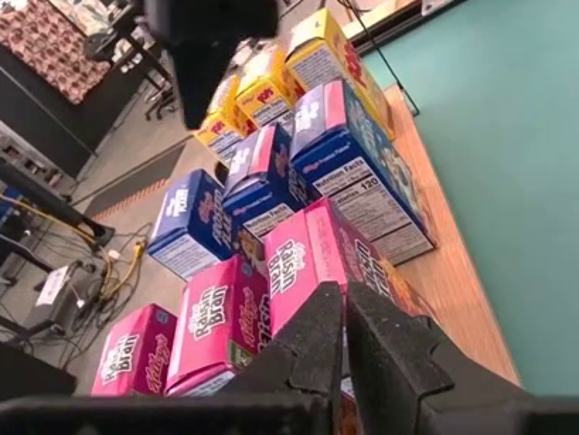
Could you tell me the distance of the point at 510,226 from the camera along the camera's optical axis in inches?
13.69

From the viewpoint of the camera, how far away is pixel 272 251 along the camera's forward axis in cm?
22.9

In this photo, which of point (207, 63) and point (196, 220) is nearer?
point (207, 63)

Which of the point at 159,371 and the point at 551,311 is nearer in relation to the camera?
the point at 159,371

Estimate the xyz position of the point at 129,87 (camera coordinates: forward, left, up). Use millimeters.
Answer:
(5789, 2000, 1629)

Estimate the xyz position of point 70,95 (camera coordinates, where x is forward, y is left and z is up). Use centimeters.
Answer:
(521.0, 246.7, 137.0)

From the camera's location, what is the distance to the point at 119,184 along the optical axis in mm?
4371

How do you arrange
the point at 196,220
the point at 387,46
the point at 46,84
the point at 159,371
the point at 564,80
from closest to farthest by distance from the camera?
the point at 159,371, the point at 196,220, the point at 564,80, the point at 387,46, the point at 46,84

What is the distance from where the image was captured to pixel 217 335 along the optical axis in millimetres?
217

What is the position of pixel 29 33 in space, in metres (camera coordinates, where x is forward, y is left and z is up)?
(4.968, 2.793, 1.974)

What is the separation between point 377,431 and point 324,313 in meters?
0.022

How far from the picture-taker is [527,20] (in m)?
0.496

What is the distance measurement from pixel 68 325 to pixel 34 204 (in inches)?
38.61

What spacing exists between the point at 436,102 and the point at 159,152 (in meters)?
3.985

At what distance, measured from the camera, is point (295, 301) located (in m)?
0.193

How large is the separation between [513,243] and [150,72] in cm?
555.4

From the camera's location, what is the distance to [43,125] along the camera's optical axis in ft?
16.522

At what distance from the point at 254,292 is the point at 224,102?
0.818ft

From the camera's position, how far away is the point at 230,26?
8.75 inches

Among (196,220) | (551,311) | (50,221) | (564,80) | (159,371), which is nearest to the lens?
(159,371)

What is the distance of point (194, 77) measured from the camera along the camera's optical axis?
0.299 metres

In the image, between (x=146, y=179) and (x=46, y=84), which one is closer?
(x=146, y=179)
